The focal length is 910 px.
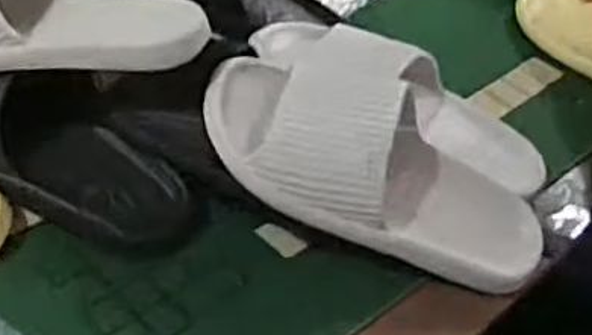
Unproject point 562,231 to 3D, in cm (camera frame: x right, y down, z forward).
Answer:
(23.9, 5.7, 80.5)

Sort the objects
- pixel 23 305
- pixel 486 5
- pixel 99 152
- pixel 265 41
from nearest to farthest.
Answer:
1. pixel 23 305
2. pixel 99 152
3. pixel 265 41
4. pixel 486 5

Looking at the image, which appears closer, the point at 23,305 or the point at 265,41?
the point at 23,305

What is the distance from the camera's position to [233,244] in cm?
73.7

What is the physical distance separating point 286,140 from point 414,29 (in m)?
0.388

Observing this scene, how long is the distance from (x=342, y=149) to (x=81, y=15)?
0.228 m

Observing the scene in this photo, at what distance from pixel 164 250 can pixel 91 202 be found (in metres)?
0.070

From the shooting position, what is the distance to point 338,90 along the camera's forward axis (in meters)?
0.718

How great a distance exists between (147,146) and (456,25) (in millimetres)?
442

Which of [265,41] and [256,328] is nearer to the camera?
[256,328]

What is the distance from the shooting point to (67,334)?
0.653 meters

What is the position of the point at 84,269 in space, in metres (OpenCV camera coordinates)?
(-0.162, 0.078, 0.698)

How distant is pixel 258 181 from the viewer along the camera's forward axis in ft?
2.270

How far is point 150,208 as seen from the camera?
738mm

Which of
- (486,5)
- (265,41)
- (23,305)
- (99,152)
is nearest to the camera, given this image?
(23,305)

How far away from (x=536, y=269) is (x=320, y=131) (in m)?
0.219

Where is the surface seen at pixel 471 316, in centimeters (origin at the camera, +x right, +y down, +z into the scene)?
(13.8, 11.6, 70.5)

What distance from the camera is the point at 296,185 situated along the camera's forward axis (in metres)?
0.696

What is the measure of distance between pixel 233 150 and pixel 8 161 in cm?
17.7

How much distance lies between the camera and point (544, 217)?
81.7 centimetres

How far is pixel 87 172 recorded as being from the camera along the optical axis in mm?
732

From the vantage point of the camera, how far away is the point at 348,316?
0.694 m

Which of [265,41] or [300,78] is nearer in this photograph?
[300,78]
